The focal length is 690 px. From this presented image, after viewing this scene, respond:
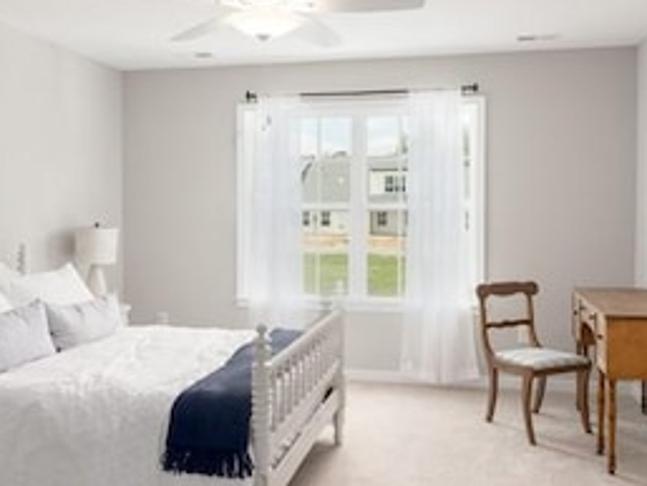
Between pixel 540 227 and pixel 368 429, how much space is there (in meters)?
2.00

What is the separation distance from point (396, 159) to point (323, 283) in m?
1.14

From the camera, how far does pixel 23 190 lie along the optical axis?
15.0ft

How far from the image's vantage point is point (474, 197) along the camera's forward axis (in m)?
5.15

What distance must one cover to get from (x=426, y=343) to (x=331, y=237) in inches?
44.2

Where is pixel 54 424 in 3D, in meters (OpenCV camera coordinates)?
(-1.02, 0.68, 2.64)

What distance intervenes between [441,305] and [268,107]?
2.05 m

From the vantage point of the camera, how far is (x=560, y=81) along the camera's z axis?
4975 mm

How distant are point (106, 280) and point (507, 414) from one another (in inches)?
127

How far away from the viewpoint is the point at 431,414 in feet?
14.7

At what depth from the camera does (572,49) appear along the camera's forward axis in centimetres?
493

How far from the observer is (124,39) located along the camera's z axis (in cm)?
464

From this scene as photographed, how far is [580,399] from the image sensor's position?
414cm

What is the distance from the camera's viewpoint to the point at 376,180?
17.7ft

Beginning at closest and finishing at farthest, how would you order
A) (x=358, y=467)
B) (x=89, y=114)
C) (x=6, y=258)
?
(x=358, y=467) → (x=6, y=258) → (x=89, y=114)

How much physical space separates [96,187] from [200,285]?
1.13 metres

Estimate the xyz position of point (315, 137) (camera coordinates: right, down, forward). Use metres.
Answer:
(-0.06, -0.85, 5.47)

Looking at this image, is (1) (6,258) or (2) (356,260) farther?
(2) (356,260)

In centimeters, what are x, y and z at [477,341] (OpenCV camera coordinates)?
(115, 73, 517)

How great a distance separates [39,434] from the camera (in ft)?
8.71

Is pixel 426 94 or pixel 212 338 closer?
pixel 212 338

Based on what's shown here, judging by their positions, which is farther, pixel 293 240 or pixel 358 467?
pixel 293 240

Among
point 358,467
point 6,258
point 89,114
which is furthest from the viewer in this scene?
point 89,114
